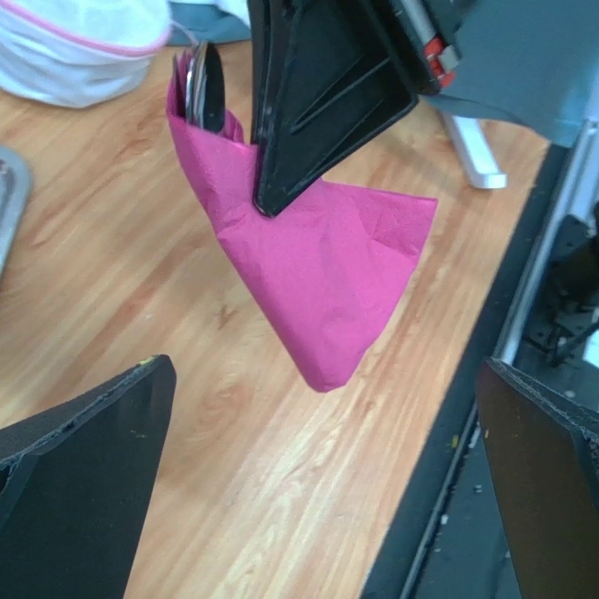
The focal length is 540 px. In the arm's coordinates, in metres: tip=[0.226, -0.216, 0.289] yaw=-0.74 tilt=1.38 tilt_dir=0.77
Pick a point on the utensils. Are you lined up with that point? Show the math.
Utensils: pixel (205, 85)
Spot straight below the gripper: (206, 507)
Error right in the image ≈ -0.043 m
Error up in the image ≈ 0.119 m
Image right, in the arm's axes = (cos(yaw), sin(yaw)) = (cos(-0.74), sin(-0.74)) = (0.738, -0.674)
Image up, in the arm's axes = (-sin(yaw), cos(yaw)) = (0.674, 0.738)
Move = error right × image right + error up × image up = -0.043 × (0.738, -0.674) + 0.119 × (0.674, 0.738) = (0.048, 0.117) m
New position = tip + move = (0.226, -0.216) + (0.048, 0.117) = (0.274, -0.099) m
Distance to move = √(0.048² + 0.117²) = 0.126 m
Lined up (within 0.02 m)? 0.126 ≥ 0.02, so no
